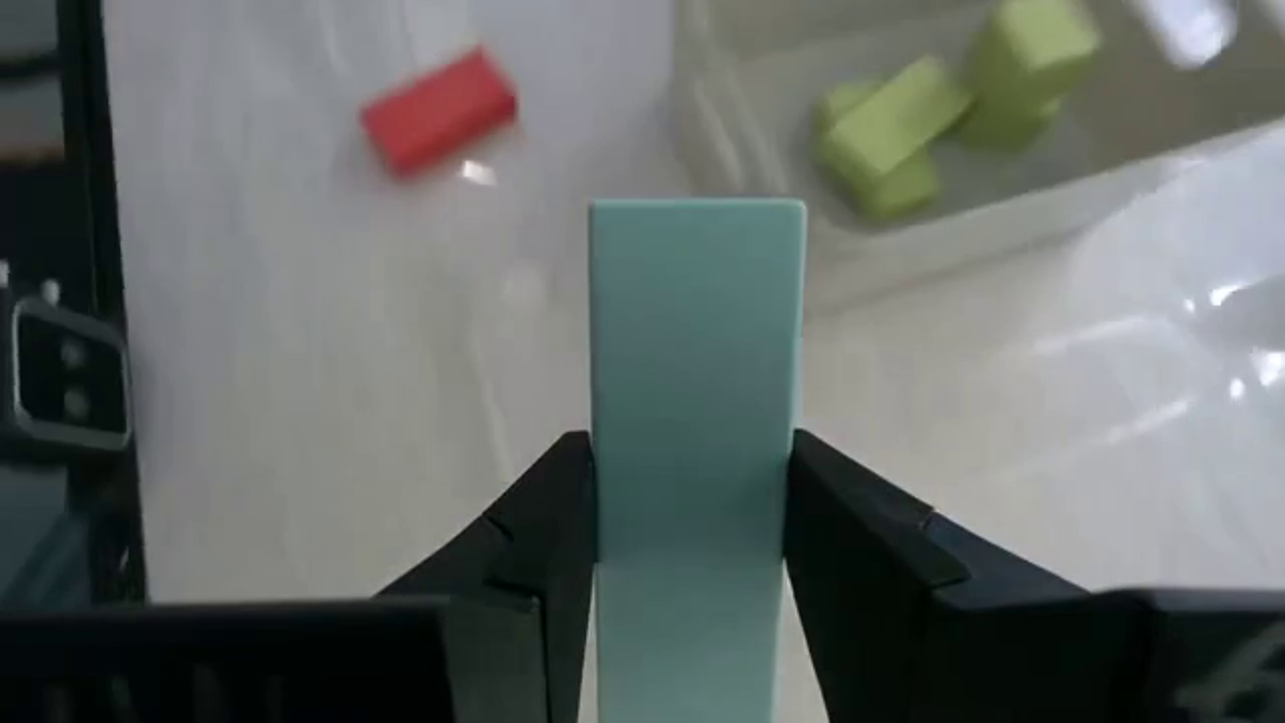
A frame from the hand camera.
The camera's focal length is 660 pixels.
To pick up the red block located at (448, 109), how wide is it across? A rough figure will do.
approx. 3 centimetres
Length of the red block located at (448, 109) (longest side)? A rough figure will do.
approx. 6 centimetres
